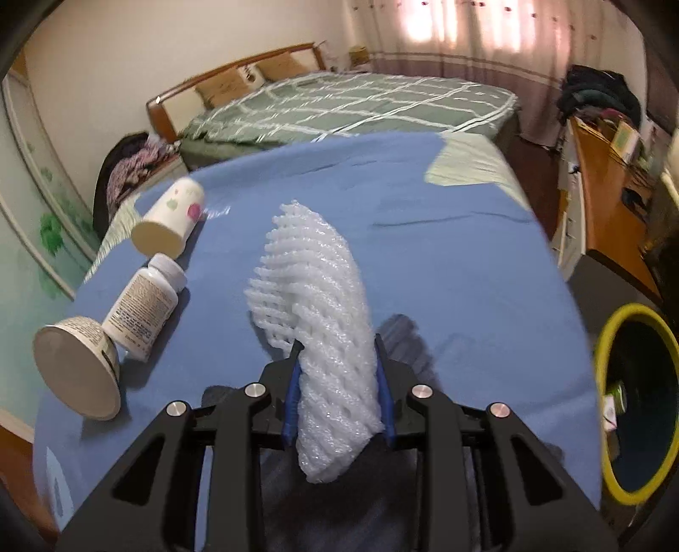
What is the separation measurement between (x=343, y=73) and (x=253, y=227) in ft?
9.474

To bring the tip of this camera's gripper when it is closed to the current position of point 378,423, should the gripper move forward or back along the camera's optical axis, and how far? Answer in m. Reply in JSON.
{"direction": "back", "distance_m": 0.051}

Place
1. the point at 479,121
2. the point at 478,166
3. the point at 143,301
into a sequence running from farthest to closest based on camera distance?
the point at 479,121 → the point at 478,166 → the point at 143,301

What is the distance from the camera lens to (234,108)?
1.584 m

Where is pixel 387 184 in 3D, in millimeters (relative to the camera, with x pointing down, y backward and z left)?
(-93, -244, -50)

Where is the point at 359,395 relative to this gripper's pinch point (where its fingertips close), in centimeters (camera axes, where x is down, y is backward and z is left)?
(0.4, 4.5, -0.7)

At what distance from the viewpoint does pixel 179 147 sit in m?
1.648

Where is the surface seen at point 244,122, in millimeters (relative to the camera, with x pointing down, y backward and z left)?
(-955, -1328, 569)

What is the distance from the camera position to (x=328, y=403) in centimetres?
8.2

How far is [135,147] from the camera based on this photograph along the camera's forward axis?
1.324m

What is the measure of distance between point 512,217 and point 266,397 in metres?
0.238

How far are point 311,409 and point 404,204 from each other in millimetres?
195

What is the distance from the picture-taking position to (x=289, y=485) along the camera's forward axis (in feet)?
0.348

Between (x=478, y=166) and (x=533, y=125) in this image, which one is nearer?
(x=478, y=166)

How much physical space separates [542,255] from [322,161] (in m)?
0.254

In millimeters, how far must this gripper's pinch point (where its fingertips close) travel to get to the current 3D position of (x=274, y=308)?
44

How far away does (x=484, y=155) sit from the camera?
24.8cm

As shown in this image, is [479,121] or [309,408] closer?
[309,408]

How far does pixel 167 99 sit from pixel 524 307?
8.395 ft

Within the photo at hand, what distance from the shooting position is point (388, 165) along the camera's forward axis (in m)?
0.262

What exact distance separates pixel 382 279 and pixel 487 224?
0.357ft

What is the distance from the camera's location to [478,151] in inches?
9.91

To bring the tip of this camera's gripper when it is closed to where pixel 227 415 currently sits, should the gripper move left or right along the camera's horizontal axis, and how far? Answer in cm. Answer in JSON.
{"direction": "left", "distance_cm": 3.2}

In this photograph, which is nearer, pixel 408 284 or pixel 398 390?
pixel 398 390

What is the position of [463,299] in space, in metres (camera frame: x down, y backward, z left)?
(0.014, -0.159, -0.084)

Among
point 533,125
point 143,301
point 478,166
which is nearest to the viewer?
point 143,301

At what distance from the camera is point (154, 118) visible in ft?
4.825
